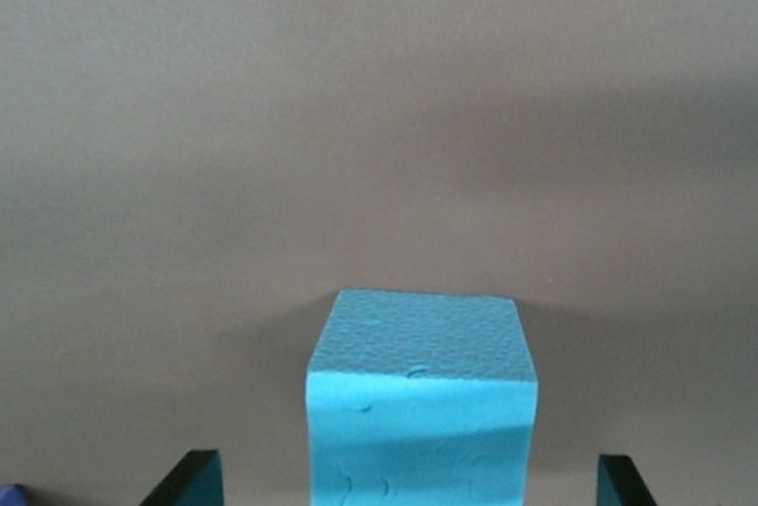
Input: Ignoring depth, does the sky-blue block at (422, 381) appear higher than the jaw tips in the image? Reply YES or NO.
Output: YES
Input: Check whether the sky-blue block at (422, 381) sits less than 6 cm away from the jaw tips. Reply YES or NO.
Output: YES
